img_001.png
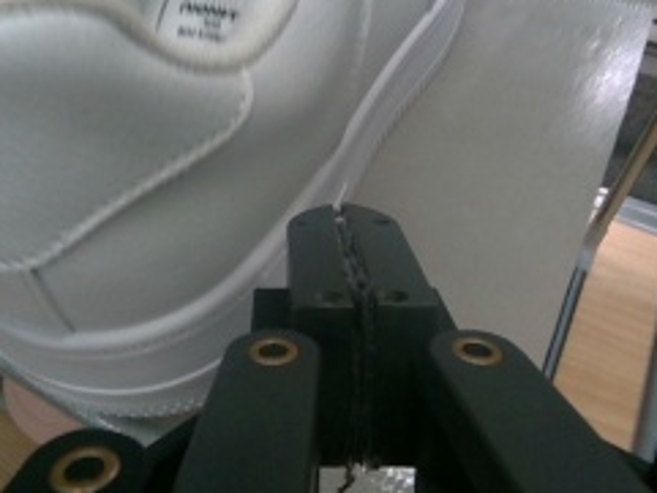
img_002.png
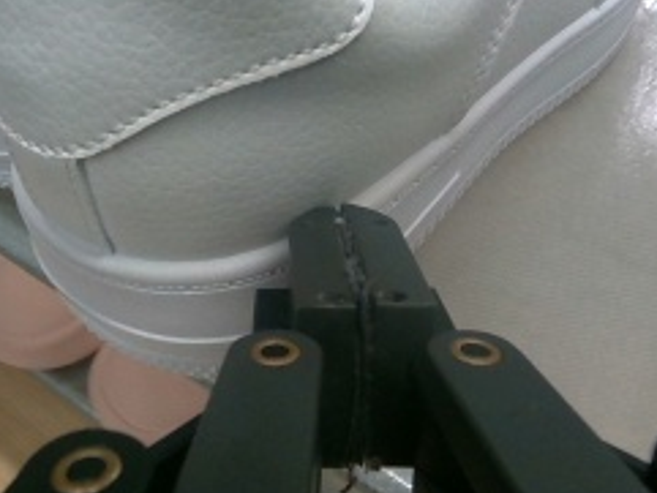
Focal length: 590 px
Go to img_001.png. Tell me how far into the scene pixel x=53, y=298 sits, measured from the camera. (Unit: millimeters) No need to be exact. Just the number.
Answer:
113
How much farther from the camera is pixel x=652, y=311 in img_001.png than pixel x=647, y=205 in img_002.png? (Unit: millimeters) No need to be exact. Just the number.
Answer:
204
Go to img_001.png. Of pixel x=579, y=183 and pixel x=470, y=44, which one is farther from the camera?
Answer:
pixel x=470, y=44
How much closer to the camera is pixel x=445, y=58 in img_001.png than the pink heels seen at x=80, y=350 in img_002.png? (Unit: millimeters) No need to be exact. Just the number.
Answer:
84
